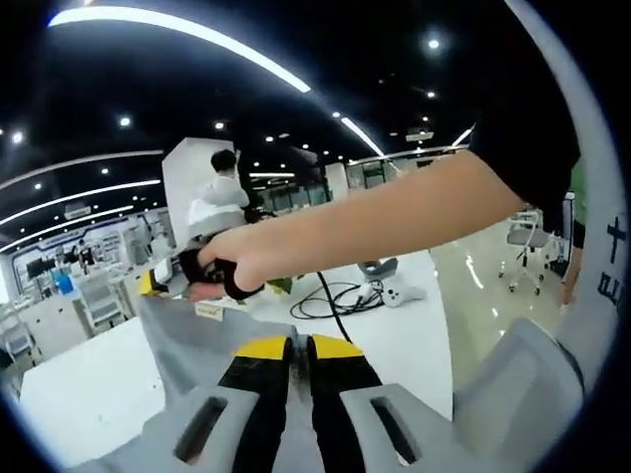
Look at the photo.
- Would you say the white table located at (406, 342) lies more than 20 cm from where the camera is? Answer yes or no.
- yes
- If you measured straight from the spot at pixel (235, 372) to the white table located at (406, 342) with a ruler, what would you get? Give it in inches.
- about 18.0 in
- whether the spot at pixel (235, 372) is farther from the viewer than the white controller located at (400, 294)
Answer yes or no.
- no
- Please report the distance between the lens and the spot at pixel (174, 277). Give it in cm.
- about 20.0 cm
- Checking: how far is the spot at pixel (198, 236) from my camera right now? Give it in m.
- about 0.209 m
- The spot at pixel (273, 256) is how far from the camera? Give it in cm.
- about 17.5 cm
